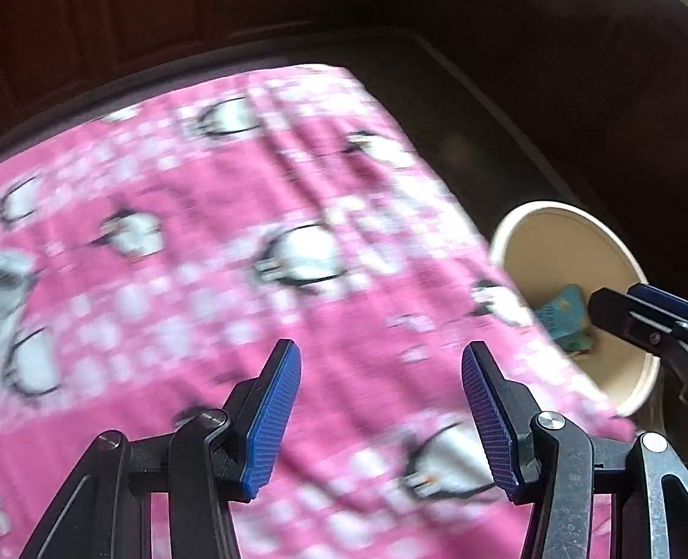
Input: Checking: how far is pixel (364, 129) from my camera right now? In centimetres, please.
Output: ~26.7 cm
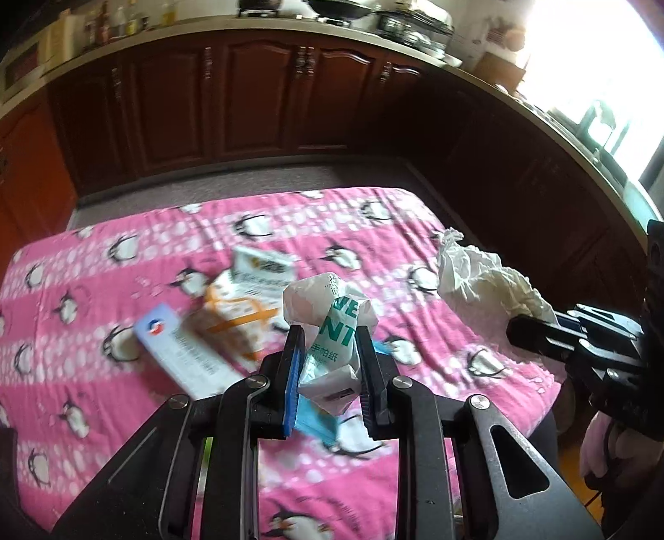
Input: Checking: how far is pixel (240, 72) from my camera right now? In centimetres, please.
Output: ~79.1 cm
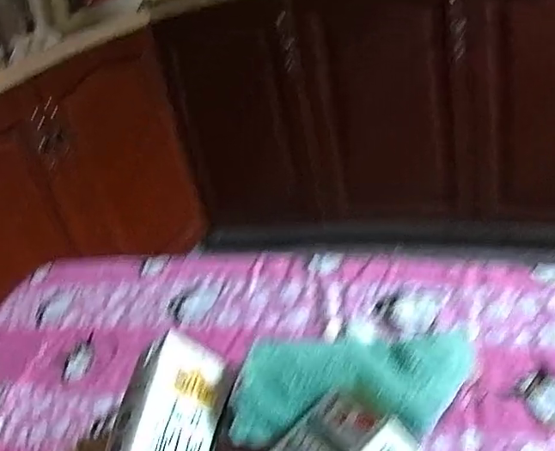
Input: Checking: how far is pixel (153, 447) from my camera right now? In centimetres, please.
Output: ~22.8 cm
